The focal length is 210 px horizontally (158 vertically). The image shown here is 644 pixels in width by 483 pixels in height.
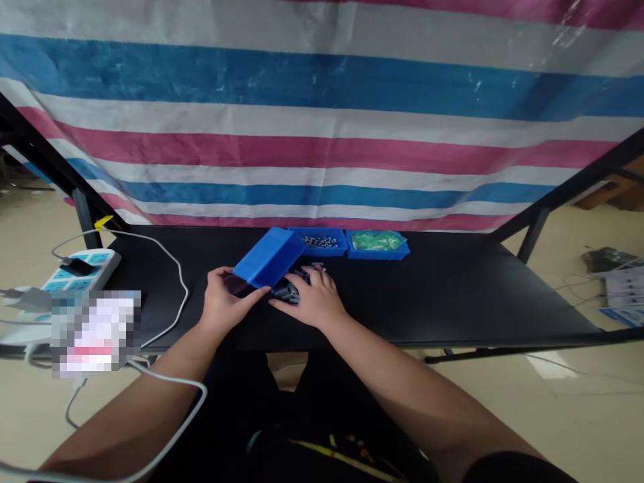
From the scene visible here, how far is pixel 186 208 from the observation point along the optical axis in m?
0.499

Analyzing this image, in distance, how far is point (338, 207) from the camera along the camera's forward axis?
0.564 metres

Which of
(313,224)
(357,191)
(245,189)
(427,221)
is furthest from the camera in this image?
(427,221)

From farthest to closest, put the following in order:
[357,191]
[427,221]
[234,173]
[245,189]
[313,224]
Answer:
[427,221]
[313,224]
[357,191]
[245,189]
[234,173]

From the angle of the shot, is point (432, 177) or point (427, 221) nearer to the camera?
point (432, 177)

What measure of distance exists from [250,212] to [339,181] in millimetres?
244

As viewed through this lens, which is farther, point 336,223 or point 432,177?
point 336,223

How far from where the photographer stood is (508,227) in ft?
2.272

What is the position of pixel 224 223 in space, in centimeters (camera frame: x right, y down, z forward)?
(-27.5, -6.8, 56.5)

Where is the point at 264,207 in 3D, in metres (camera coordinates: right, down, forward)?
(-0.149, -0.115, 0.526)

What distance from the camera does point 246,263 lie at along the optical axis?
0.360 metres

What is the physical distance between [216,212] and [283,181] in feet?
0.710

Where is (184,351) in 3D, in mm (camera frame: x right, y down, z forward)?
(-199, 209, 284)

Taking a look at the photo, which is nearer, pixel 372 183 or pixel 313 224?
pixel 372 183

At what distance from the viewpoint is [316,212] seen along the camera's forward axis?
0.571m

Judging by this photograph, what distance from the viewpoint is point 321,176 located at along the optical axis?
1.527 feet

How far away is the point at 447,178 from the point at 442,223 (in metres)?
0.270

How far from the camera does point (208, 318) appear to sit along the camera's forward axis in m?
0.322

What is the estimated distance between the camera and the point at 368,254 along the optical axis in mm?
526

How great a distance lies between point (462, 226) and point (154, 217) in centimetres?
94.4

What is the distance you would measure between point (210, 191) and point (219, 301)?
0.327 metres

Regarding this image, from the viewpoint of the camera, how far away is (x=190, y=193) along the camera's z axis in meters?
0.461

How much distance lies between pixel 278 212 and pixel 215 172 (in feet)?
0.622
